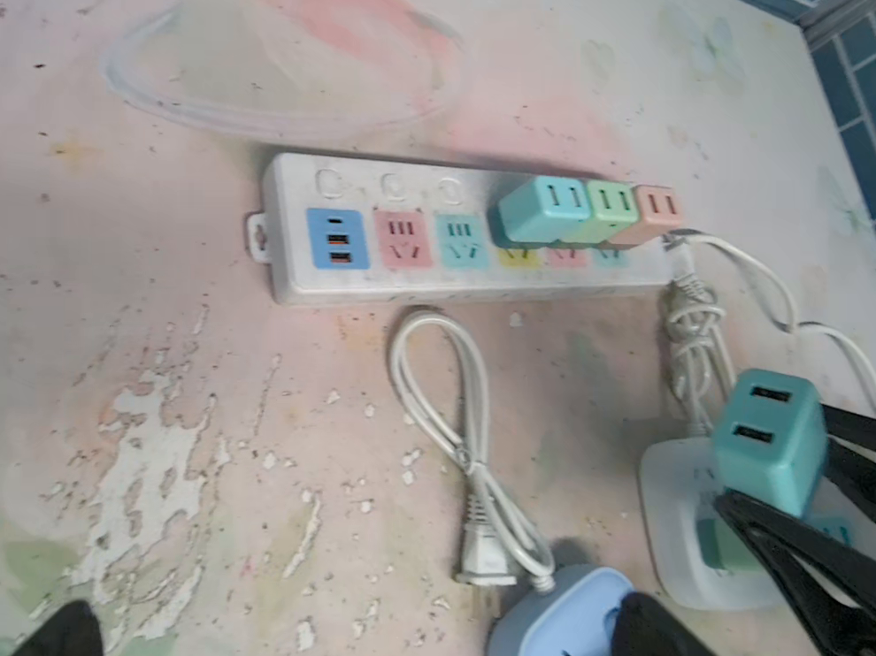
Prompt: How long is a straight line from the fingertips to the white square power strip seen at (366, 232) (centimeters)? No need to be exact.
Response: About 26 cm from the white square power strip seen at (366, 232).

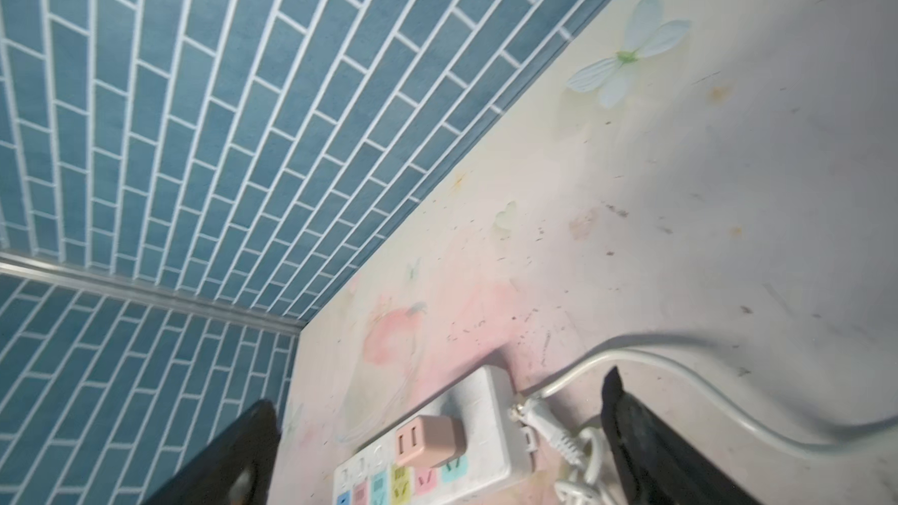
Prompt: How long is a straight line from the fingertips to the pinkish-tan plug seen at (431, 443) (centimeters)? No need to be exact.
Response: About 22 cm from the pinkish-tan plug seen at (431, 443).

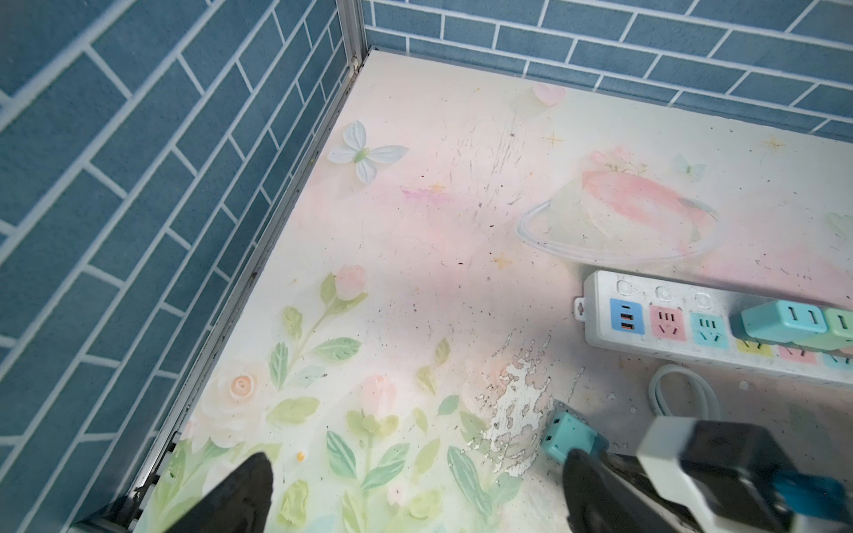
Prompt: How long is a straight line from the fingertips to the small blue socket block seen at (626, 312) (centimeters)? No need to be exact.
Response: About 33 cm from the small blue socket block seen at (626, 312).

